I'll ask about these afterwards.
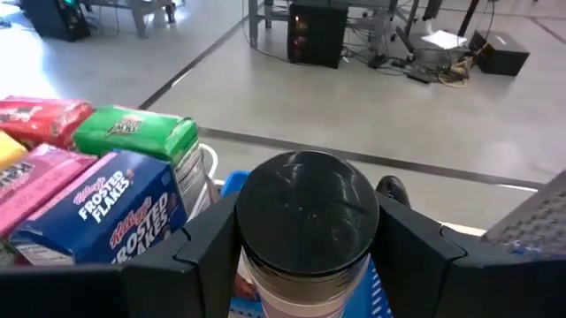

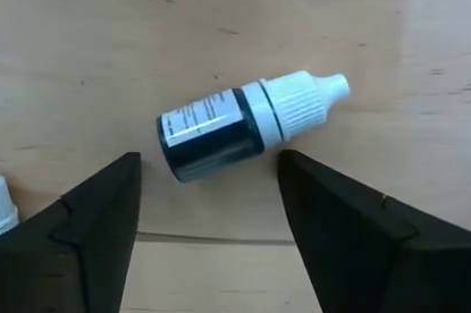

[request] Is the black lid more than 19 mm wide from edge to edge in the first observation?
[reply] yep
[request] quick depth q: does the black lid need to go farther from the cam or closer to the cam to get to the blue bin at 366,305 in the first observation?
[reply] farther
